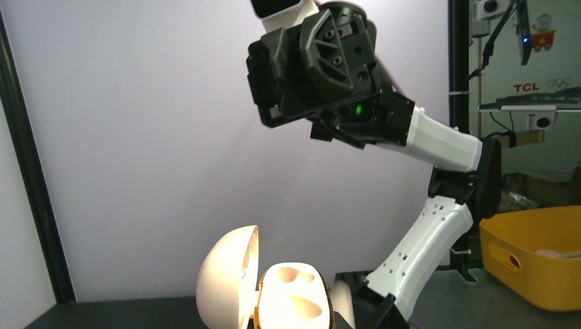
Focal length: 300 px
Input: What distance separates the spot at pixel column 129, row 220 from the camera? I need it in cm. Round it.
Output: 76 centimeters.
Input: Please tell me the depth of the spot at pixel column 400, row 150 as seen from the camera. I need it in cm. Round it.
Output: 40 centimeters.
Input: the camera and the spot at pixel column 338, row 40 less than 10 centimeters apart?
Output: No.
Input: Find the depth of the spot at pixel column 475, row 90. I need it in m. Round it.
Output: 0.62 meters.
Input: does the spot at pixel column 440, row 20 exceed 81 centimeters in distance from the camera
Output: No.
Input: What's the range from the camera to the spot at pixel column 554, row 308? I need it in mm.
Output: 536 millimeters.
